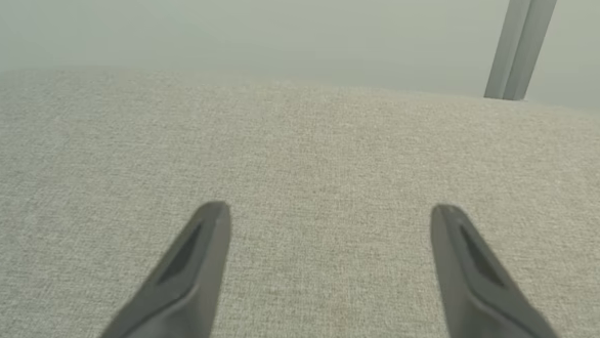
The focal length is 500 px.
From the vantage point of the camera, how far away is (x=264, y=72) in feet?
2.64

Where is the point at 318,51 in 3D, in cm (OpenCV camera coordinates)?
(3.0, -18.3, 78.7)

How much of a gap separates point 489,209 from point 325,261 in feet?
0.38

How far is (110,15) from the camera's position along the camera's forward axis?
30.54 inches

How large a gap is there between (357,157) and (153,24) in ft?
1.79

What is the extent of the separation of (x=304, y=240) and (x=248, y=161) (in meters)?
0.09

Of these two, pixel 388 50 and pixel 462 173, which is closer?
pixel 462 173

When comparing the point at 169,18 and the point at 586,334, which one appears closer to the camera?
the point at 586,334

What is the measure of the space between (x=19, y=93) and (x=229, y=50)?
0.40 metres

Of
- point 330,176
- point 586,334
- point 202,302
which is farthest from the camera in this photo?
point 330,176

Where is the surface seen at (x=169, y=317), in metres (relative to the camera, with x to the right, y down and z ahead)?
(-0.020, 0.023, 0.076)

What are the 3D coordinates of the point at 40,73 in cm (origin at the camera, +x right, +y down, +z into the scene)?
(-25.0, -9.2, 48.9)

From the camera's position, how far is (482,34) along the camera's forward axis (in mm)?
757

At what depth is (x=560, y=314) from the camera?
0.24 metres

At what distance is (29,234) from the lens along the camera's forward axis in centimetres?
27.1

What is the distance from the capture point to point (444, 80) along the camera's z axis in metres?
0.80

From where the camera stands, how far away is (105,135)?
1.194ft

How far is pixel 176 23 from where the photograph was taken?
2.548ft

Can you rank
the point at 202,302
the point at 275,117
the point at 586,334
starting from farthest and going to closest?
1. the point at 275,117
2. the point at 586,334
3. the point at 202,302

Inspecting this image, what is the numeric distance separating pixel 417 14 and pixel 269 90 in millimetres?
387

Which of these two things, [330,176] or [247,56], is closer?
[330,176]

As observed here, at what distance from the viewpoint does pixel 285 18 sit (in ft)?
2.50

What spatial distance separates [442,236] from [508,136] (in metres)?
0.33
